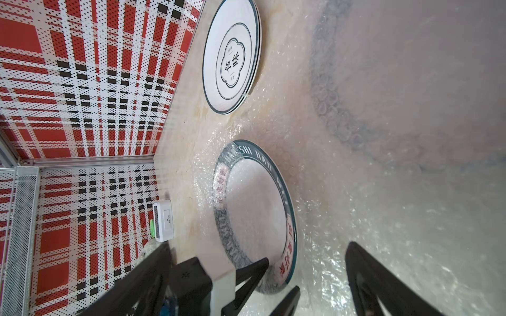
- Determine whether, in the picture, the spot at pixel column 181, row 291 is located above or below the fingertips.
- below
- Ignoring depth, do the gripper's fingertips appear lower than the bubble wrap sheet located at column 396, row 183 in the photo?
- yes
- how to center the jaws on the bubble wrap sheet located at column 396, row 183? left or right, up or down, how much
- 0.116m right, 0.004m up
